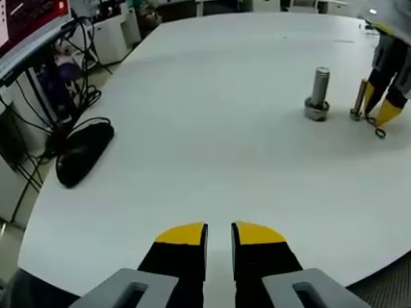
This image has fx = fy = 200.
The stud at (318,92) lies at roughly 218 mm from the camera.
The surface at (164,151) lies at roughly 245 mm from the camera.
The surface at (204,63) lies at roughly 417 mm from the camera.
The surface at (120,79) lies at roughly 443 mm from the camera.
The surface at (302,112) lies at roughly 255 mm from the camera.
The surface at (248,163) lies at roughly 213 mm from the camera.
